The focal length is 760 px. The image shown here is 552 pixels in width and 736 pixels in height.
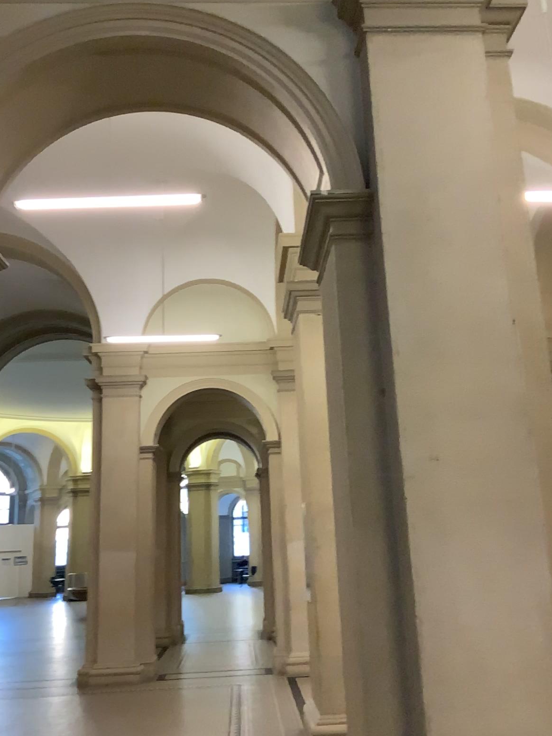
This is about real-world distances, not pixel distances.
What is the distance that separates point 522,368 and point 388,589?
103 centimetres

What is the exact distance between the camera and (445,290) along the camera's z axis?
122 inches

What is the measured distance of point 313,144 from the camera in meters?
3.44

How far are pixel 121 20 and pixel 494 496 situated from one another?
2.72 m

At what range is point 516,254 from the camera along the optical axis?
3.25m

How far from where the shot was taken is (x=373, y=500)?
121 inches

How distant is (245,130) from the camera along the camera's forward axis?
3996 mm

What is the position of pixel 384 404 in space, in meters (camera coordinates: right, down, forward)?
(0.43, 0.15, 3.03)

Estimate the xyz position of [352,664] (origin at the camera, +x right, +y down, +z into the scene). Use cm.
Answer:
(31, 120, 311)

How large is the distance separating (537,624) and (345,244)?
1.70 metres

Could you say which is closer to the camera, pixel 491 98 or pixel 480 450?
pixel 480 450

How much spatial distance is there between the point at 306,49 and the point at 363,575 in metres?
2.41

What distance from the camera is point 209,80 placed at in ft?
12.4

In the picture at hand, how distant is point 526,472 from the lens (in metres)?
2.94

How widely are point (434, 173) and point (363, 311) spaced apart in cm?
67

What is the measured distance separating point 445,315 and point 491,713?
58.3 inches

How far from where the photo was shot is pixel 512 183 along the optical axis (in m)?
3.38

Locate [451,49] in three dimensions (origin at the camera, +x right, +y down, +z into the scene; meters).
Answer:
(0.80, -1.44, 3.35)

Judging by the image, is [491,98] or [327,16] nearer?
[491,98]

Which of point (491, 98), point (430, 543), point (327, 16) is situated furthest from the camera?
point (327, 16)

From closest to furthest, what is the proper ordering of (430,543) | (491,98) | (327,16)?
(430,543) → (491,98) → (327,16)

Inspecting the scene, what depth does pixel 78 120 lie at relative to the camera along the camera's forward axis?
4.04m
